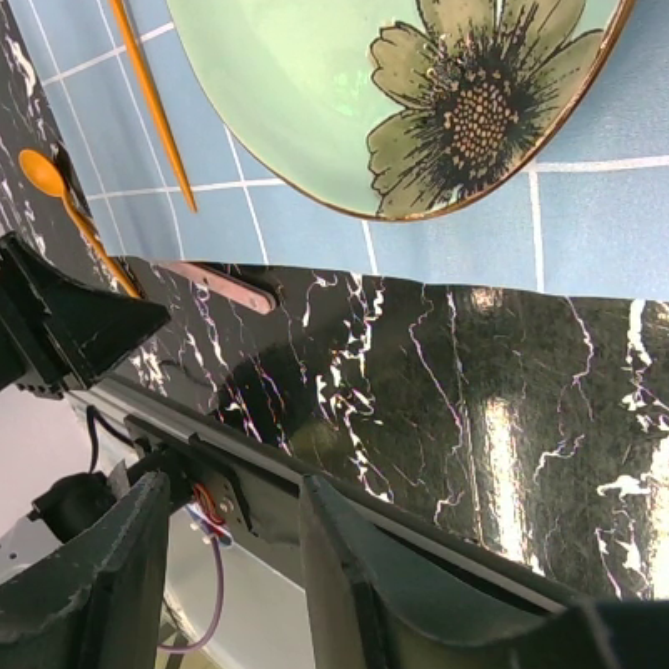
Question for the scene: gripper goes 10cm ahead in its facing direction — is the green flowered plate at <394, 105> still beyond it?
Yep

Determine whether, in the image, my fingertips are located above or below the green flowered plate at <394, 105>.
Below

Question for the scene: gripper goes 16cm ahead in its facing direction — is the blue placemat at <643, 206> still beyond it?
Nope

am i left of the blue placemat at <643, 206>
Yep

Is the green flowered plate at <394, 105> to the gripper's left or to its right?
right

